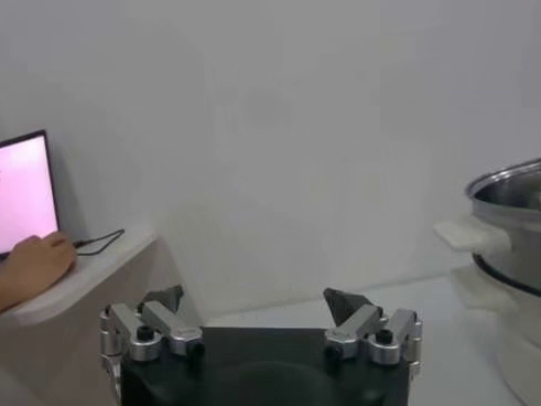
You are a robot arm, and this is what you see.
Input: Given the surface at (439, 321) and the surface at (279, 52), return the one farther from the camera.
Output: surface at (279, 52)
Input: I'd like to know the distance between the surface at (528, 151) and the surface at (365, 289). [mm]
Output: 368
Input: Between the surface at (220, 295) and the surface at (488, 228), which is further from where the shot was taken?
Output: surface at (220, 295)
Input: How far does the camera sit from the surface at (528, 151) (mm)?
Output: 654
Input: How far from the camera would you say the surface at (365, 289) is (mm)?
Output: 718
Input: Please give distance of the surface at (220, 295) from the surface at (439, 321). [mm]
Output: 400
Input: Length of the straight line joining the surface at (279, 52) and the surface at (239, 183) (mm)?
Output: 248
